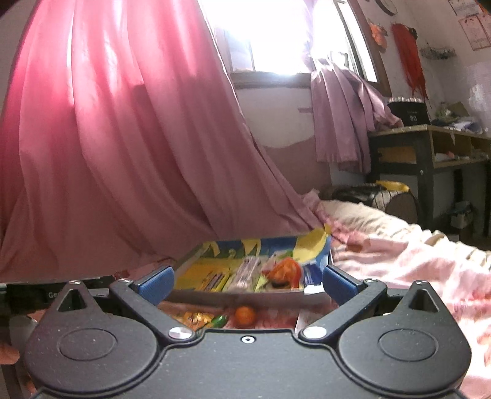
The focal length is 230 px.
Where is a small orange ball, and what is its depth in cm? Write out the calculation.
Location: (245, 315)
Edge pixels: (233, 316), (256, 318)
Span in the image = √((256 − 233)² + (318 − 316)²) = 23 px
Actual span ≈ 3.7 cm
Distance = focal length × actual span ÷ span in the image = 230 × 3.7 ÷ 23 = 37.0 cm
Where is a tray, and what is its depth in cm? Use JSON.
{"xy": [233, 296], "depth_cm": 38.4}
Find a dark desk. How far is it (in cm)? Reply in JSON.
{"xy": [430, 153], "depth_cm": 62.2}
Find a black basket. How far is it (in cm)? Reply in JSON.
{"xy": [368, 193], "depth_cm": 67.7}
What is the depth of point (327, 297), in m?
0.34
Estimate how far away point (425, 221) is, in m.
0.67
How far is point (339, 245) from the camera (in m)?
0.53
